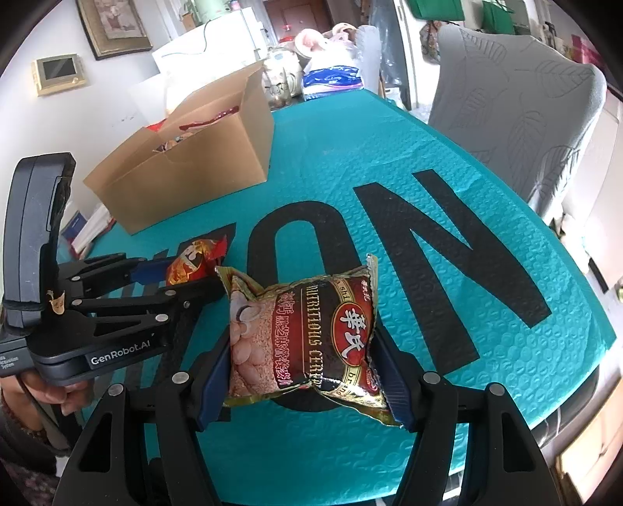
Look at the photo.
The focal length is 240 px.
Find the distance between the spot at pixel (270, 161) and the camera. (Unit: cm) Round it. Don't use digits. Twenty-nine centimetres.
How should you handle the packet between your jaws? Grip it gently from both sides so the soft wrapper doesn't burst and the contents aren't crushed.
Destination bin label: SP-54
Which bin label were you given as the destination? The destination bin label is SP-54.
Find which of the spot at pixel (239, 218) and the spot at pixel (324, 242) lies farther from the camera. The spot at pixel (239, 218).
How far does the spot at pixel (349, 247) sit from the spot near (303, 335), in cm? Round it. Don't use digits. Nine centimetres.
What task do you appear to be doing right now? I seem to be picking up a packaged snack from the table, perhaps to put it in a box.
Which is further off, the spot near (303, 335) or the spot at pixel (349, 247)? The spot at pixel (349, 247).
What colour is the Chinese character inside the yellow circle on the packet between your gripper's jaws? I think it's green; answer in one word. Red
